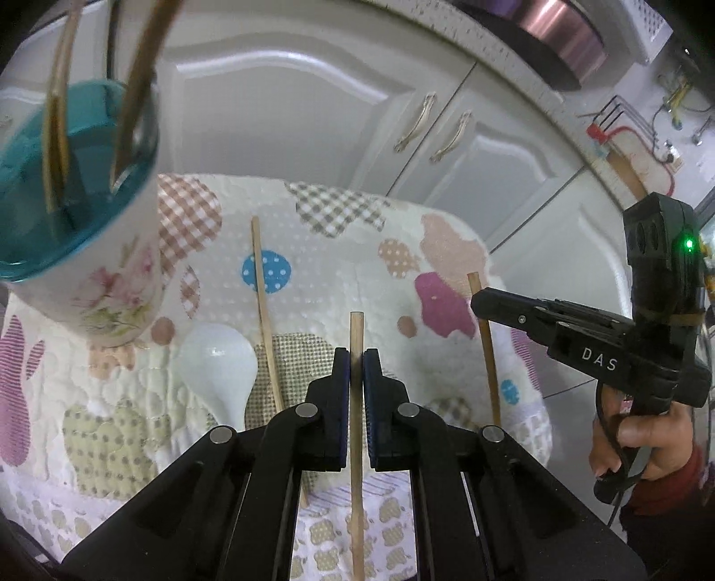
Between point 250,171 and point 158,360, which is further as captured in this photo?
point 250,171

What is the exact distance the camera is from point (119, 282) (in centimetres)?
9.9

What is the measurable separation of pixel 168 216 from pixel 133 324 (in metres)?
0.114

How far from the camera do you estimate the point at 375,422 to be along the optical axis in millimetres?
75

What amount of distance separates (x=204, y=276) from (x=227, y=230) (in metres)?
0.050

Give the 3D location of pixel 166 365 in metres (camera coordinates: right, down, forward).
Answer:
(-0.127, 0.050, 0.151)

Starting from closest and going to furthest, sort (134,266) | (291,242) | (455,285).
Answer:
(134,266), (291,242), (455,285)

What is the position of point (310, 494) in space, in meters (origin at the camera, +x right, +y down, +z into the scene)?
(-0.029, 0.135, 0.146)

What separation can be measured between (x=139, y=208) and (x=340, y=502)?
0.688ft

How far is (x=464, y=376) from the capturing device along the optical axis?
24.4 cm

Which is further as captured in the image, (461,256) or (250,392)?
(461,256)

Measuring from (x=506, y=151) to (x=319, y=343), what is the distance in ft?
1.527

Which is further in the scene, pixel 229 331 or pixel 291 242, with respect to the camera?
pixel 291 242

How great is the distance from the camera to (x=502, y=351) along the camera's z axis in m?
0.282

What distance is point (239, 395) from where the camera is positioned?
0.522 ft

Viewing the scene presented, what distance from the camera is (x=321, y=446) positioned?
0.222 feet

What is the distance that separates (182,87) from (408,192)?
40.0 centimetres

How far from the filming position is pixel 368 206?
1.007 feet

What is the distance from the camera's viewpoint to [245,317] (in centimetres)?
19.3

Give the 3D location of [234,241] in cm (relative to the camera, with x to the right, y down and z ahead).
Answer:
(-10.3, -4.4, 22.0)

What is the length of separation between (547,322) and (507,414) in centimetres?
17.4

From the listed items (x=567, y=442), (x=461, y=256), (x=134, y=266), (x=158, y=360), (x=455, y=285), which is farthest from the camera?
(x=567, y=442)

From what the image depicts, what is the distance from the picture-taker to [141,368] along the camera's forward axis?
142mm
